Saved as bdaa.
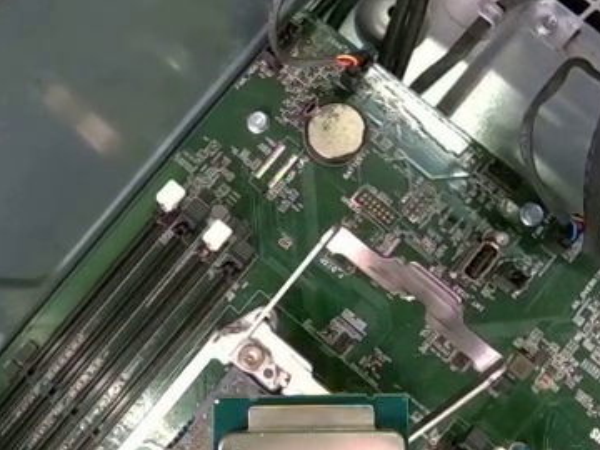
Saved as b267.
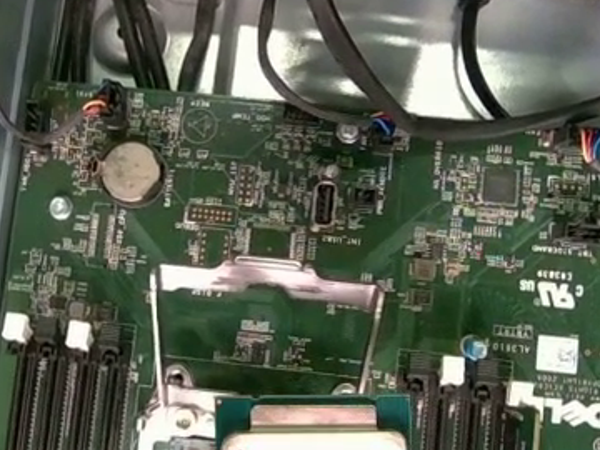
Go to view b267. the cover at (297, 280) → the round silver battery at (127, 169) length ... 6.7 cm
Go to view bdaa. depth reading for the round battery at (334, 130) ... 23.0 cm
